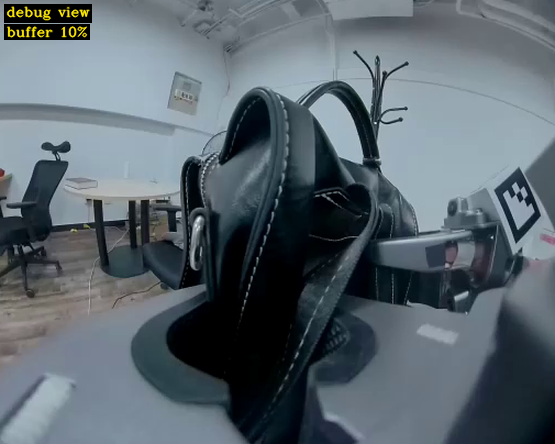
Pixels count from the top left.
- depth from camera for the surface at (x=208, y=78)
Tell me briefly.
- Its depth is about 1.76 m.
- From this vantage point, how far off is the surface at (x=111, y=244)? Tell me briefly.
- That's 1.24 m.
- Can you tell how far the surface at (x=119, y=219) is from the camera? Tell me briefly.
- It's roughly 1.61 m from the lens.
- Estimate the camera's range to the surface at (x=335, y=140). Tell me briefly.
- Roughly 1.49 m from the viewpoint.
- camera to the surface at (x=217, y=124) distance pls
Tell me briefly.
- 2.16 m, roughly.
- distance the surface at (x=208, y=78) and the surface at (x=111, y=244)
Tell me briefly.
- Approximately 2.56 m.
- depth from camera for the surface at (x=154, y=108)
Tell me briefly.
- It's roughly 1.38 m from the lens.
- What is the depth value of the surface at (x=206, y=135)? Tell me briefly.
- 2.12 m from the camera.
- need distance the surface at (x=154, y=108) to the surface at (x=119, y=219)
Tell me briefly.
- My estimate is 1.54 m.
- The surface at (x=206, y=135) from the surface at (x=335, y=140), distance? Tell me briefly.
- My estimate is 1.82 m.
